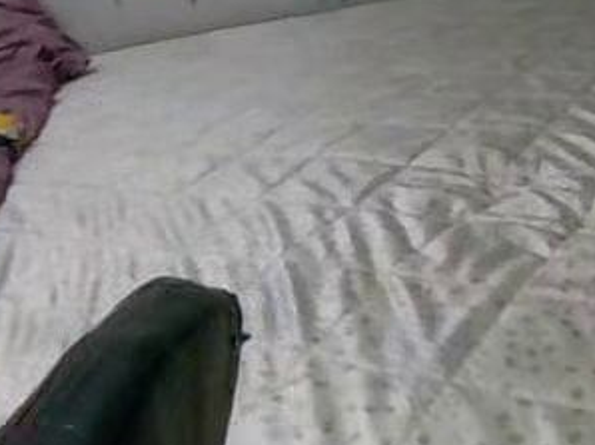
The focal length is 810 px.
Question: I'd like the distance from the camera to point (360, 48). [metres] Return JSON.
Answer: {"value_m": 1.136}

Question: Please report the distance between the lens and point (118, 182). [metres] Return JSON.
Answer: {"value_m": 0.824}

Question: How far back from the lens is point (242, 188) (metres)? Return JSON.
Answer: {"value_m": 0.752}

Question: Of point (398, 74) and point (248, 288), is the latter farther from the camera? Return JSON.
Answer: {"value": false}

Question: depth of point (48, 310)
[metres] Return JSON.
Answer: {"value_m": 0.614}

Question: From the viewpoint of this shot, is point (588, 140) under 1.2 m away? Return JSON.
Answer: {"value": true}

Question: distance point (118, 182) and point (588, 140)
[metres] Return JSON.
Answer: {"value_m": 0.445}

